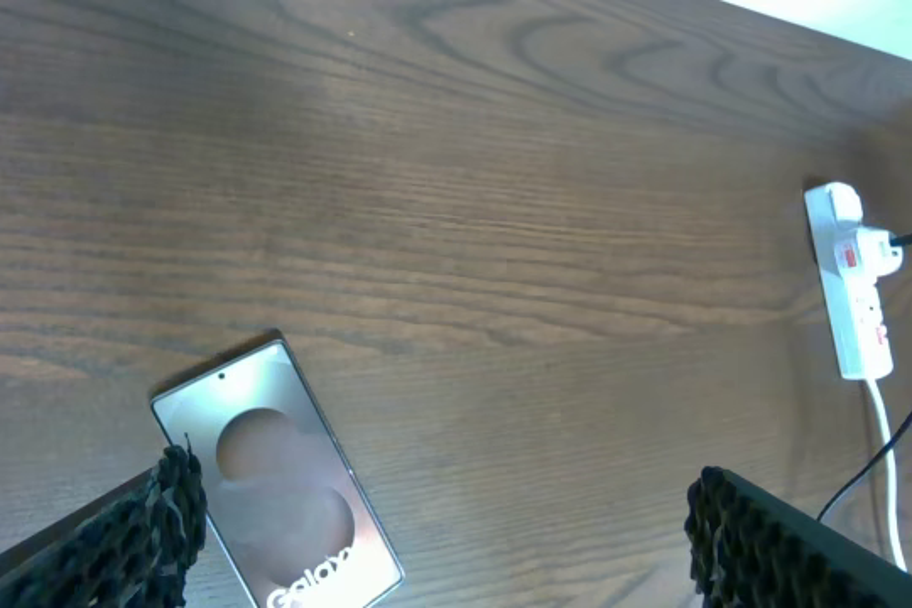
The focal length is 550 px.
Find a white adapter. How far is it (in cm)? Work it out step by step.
Position in the image: (860, 255)
Edges: (845, 185), (884, 375)
Size in the image = sqrt((884 - 845)**2 + (375 - 185)**2) = 194 px
Physical size ~ 20.1 cm
Distance = focal length * physical size / size in the image = 550 * 20.1 / 194 = 57.0 cm
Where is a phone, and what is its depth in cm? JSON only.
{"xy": [293, 521], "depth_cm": 30.8}
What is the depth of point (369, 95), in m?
0.382
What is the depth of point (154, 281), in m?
0.305
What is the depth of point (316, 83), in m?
0.367
